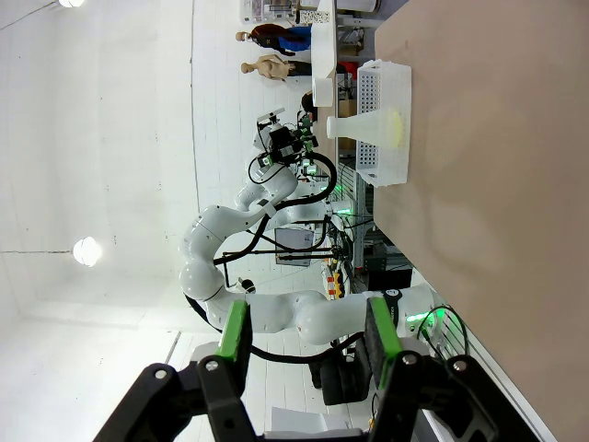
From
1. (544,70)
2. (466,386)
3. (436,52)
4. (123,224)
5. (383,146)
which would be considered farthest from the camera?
(123,224)

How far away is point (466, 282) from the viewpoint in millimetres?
489

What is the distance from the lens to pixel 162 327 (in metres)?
3.343

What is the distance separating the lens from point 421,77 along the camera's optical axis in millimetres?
604

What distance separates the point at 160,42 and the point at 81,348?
3.642m

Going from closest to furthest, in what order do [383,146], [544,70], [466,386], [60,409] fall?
1. [466,386]
2. [544,70]
3. [383,146]
4. [60,409]

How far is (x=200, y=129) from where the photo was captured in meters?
3.860

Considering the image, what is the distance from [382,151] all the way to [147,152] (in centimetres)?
381.4

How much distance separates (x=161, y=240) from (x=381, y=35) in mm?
4009

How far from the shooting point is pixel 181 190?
13.241 feet

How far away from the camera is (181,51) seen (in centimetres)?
350.6

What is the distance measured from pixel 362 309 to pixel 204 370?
0.815m

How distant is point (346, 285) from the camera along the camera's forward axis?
84.74 inches

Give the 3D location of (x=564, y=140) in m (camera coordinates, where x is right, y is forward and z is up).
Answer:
(0.282, 0.263, 0.091)

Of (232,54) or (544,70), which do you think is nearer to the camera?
(544,70)

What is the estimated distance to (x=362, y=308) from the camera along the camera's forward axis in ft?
2.854

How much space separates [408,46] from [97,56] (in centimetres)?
425.0

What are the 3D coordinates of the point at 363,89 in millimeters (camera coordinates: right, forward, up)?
(175, 822, 364)

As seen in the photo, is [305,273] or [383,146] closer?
[383,146]

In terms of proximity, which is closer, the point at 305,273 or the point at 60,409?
the point at 60,409

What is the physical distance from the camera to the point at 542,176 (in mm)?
306

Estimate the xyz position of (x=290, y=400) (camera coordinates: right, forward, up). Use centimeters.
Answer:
(-6.9, 274.5, -157.3)

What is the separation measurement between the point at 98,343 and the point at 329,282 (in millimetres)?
2589
